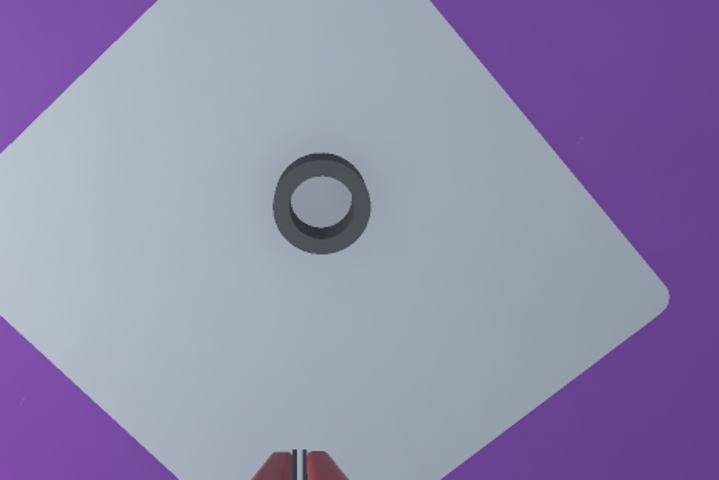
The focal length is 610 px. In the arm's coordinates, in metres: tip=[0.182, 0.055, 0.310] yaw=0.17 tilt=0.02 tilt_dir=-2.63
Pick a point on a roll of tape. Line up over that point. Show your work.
Roll of tape: at (322, 235)
Spot straight below the gripper: (305, 178)
Offset right in the picture ≈ 0.009 m
Offset up in the picture ≈ -0.027 m
Picture right, in the arm's axes = (cos(yaw), sin(yaw)) = (cos(0.17), sin(0.17)) = (0.986, 0.169)
Picture up, in the arm's axes = (-sin(yaw), cos(yaw)) = (-0.169, 0.986)
Move = offset right · picture right + offset up · picture up = 0.009 · (0.986, 0.169) + (-0.027) · (-0.169, 0.986) = (0.013, -0.025) m
New position = tip + move = (0.182, 0.055) + (0.013, -0.025) = (0.195, 0.030) m
Length of the move = √(0.013² + (-0.025)²) = 0.028 m
Lined up before moving (within 0.02 m)? 0.028 ≥ 0.02, so no
